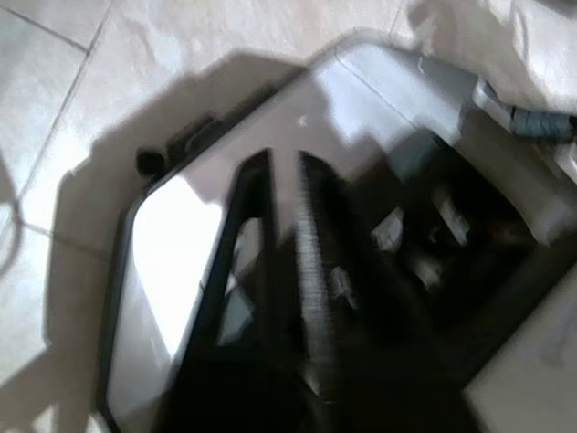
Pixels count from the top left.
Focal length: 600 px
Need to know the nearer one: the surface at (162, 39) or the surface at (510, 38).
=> surface at (162, 39)
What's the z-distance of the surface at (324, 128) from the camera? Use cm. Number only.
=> 49
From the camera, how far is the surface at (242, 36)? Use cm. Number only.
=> 74
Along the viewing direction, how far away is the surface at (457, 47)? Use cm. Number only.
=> 86
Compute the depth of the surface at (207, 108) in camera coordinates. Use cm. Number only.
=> 72
